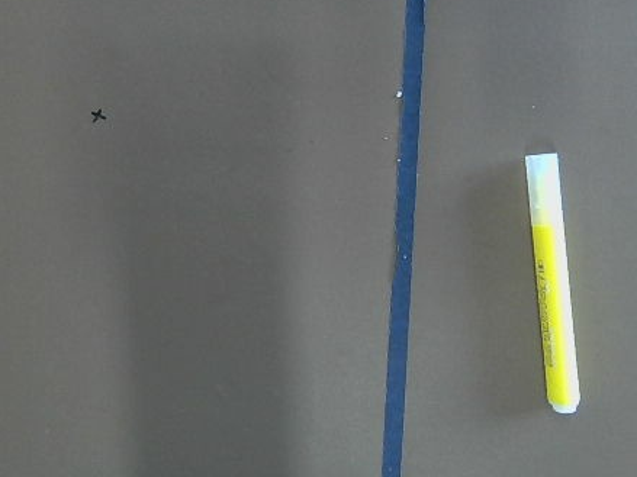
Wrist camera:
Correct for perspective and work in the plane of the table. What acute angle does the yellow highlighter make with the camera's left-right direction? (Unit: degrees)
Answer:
84°.
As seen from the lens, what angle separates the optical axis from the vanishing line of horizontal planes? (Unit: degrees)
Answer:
82°.
